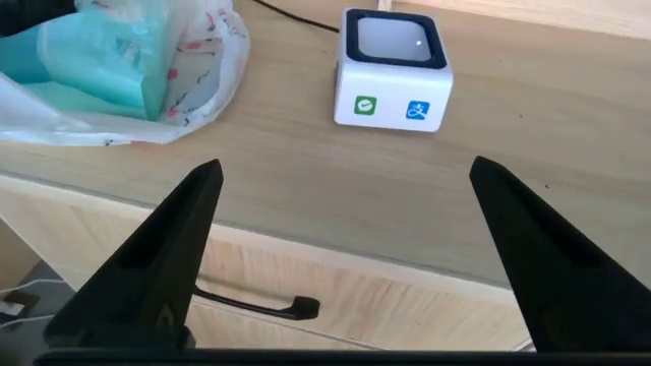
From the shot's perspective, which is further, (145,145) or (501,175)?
(145,145)

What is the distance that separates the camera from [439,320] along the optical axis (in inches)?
10.76

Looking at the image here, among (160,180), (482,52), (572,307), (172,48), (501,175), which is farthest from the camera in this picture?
(482,52)

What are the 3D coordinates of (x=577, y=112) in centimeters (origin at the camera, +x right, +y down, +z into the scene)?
(28.3, -8.5, 37.3)

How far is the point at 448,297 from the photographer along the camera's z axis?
23.9cm

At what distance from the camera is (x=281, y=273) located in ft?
0.868

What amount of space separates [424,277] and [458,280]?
0.021 meters

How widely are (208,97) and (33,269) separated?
1.345 meters

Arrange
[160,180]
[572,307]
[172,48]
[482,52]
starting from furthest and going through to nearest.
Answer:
[482,52] → [172,48] → [160,180] → [572,307]

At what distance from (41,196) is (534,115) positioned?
45.9 centimetres

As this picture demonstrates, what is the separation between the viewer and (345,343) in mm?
355

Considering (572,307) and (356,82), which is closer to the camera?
(572,307)

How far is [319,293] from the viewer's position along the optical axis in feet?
0.909

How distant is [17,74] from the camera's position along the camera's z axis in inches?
9.05

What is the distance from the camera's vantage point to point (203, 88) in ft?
1.026

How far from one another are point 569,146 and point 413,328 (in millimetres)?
236

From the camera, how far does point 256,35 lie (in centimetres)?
42.8

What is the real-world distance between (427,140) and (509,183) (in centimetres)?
21.8

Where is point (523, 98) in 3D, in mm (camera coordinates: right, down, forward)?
(230, -104, 386)

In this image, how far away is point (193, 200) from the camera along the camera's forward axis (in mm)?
96

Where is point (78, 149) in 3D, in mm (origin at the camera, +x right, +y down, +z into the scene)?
(-188, -29, 252)

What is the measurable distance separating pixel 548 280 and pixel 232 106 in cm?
29.1

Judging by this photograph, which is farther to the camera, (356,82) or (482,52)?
(482,52)
